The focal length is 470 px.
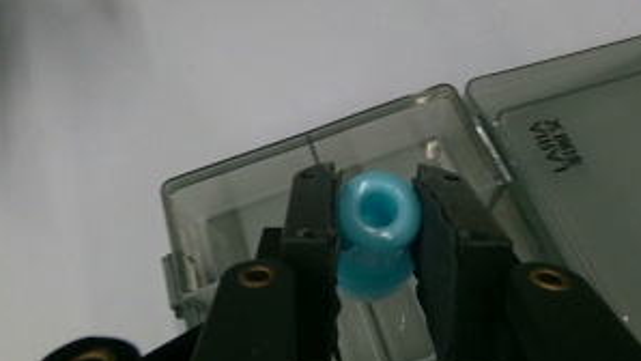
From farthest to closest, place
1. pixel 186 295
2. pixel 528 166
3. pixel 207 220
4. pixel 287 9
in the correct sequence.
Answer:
1. pixel 287 9
2. pixel 207 220
3. pixel 528 166
4. pixel 186 295

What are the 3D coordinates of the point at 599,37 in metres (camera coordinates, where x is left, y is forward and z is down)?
(-0.149, 0.244, -0.076)

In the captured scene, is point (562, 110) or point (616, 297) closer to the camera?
point (616, 297)

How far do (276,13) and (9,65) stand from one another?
171 millimetres

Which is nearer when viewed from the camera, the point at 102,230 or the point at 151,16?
the point at 102,230

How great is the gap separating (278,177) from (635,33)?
20.5 centimetres

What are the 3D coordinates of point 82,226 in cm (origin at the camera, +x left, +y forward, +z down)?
(12.0, 23.9, 2.3)

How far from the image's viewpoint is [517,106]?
21.2 cm

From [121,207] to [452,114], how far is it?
0.169m

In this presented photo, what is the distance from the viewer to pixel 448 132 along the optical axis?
219mm

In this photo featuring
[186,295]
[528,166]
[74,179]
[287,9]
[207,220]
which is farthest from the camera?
[287,9]

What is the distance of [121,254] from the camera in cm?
23.0

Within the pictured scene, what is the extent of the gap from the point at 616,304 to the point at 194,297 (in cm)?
16.6

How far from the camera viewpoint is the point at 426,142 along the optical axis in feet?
0.753

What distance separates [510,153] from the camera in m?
0.202

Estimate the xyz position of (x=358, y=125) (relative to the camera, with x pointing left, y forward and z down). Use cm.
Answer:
(-1.6, 19.8, -2.3)

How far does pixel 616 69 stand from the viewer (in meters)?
0.222

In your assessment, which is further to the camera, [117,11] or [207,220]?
[117,11]

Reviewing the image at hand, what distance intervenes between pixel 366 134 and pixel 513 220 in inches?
2.76

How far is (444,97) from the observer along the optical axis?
20.0 cm

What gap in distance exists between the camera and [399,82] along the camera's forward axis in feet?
0.817

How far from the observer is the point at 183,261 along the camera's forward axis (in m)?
0.184

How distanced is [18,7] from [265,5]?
0.566ft
